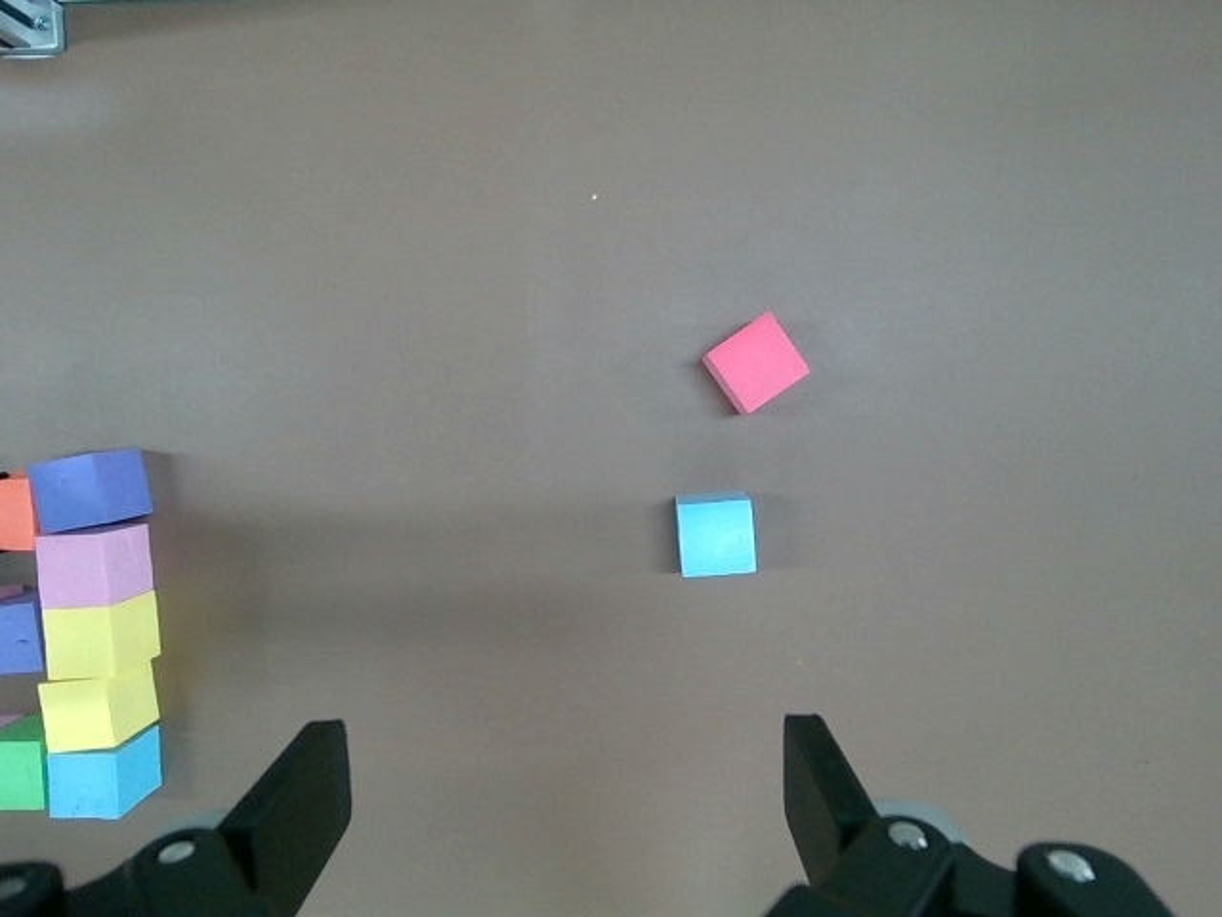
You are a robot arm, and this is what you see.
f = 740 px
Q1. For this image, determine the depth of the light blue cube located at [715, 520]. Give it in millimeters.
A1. 595 millimeters.

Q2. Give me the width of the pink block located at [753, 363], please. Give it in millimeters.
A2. 63 millimeters.

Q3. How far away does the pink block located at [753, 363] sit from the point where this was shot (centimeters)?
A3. 58 centimeters.

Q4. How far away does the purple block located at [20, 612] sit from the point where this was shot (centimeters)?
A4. 63 centimeters.

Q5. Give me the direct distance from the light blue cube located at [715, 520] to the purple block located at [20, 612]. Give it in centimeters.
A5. 60 centimeters.

